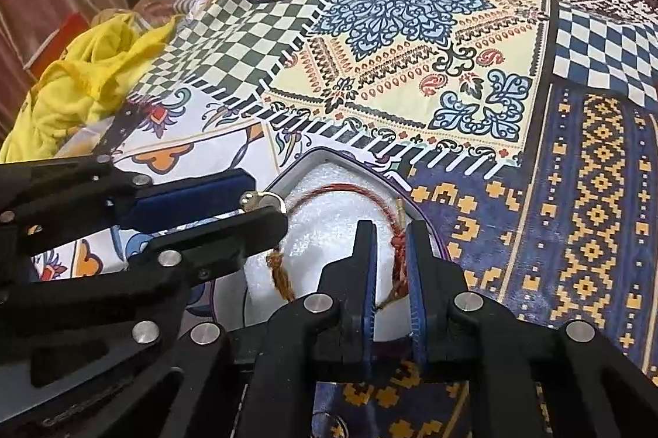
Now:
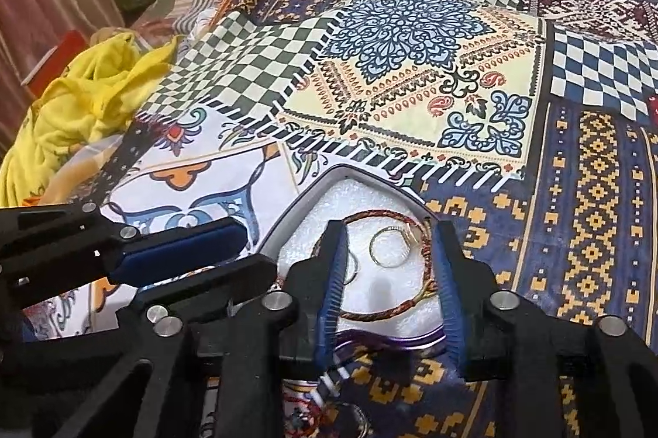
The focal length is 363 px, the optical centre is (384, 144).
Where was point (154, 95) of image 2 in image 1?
[146, 75]
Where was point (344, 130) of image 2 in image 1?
[329, 109]
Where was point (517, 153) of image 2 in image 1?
[514, 138]
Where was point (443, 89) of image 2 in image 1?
[437, 67]
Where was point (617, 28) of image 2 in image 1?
[626, 11]
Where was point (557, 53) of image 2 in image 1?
[561, 31]
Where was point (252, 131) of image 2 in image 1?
[236, 112]
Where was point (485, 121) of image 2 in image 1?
[481, 102]
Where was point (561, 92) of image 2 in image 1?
[565, 73]
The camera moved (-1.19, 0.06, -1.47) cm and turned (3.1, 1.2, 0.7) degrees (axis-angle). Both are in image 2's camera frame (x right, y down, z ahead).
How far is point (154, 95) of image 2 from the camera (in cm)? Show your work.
In image 1: (146, 75)
Lens distortion: too large to triangulate
Depth by eye ≈ 34.3 cm
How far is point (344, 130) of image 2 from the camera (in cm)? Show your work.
In image 1: (329, 109)
Lens distortion: small
Without the rotation = (329, 109) rotated by (-3.1, -1.2, -0.7) degrees = (321, 129)
Shift in x = 321 - 344 = -23 px
Pixels from centre = 321 - 384 = -63 px
Depth = (focal length × move right - pixels from centre × move ahead) / shift = (363 × (-1.19) - (-63) × (-1.47)) / (-23) = (-431.97 - 92.61) / (-23) = -524.58 / (-23) = 22.8 cm
